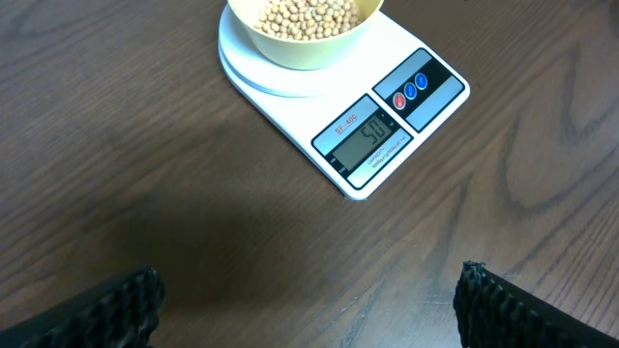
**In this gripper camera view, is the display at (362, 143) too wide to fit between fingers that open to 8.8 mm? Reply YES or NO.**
YES

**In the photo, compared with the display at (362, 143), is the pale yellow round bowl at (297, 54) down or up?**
up

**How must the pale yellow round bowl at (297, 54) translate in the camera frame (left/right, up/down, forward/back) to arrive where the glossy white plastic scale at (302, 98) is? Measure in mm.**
2 mm to the right, 23 mm down, 36 mm forward

